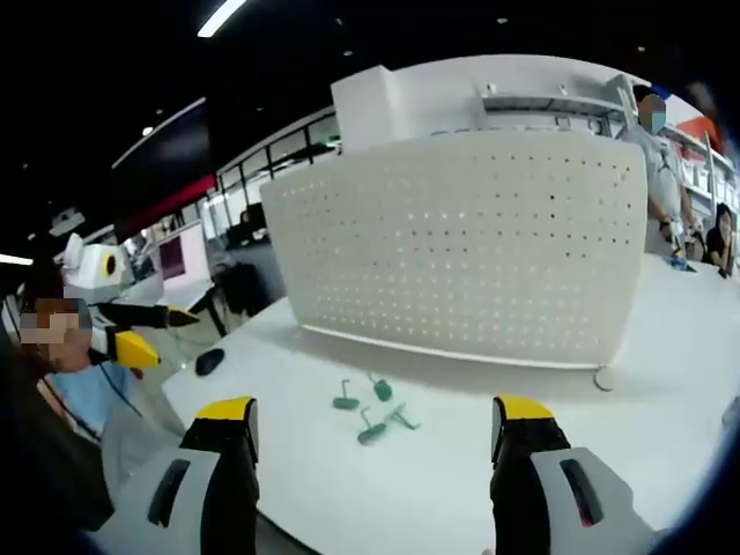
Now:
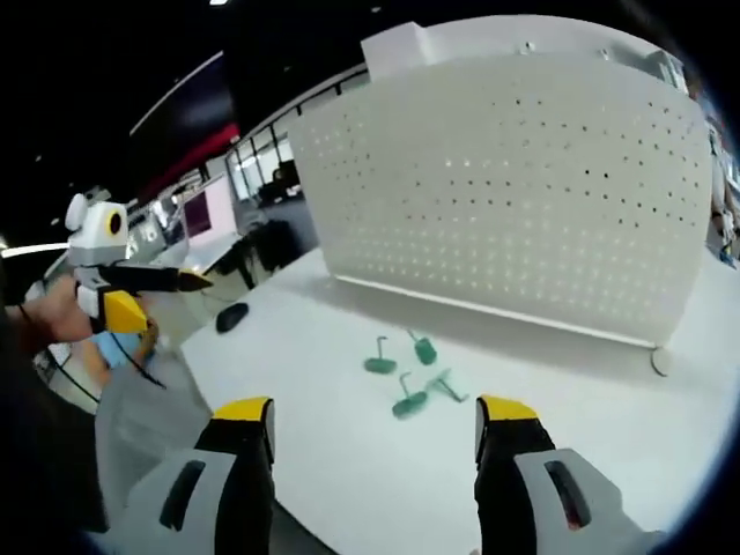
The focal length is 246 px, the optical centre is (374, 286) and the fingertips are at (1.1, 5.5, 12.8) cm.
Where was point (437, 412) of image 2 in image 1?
[395, 439]
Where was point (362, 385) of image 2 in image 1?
[330, 420]
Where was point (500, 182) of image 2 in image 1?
[456, 231]
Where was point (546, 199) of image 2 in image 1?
[498, 243]
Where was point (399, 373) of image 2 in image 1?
[360, 408]
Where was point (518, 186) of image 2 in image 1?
[473, 235]
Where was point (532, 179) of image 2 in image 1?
[485, 227]
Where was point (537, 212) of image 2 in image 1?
[490, 255]
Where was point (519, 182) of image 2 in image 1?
[474, 230]
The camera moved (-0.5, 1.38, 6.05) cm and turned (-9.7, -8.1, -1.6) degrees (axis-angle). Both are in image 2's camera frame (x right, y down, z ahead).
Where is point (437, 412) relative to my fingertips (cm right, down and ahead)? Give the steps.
Match in image 1: (395, 439)
Lens distortion: too large to triangulate
Estimated depth ~ 24.4 cm
Right of the camera ~ 7.1 cm
Down from the camera ~ 14.2 cm
Offset = (right, down, depth) - fingertips = (7.1, 14.2, 24.4) - (1.1, 5.5, 12.8) = (6.0, 8.7, 11.6) cm
If I closed now, would that point be between the fingertips? no
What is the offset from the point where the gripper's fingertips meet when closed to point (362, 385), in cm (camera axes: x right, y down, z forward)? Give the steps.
Match in image 1: (330, 420)
Lens distortion: too large to triangulate
Estimated depth ~ 30.2 cm
Right of the camera ~ -1.5 cm
Down from the camera ~ 13.0 cm
Offset = (right, down, depth) - fingertips = (-1.5, 13.0, 30.2) - (1.1, 5.5, 12.8) = (-2.6, 7.5, 17.4) cm
If I closed now, would that point be between the fingertips? no
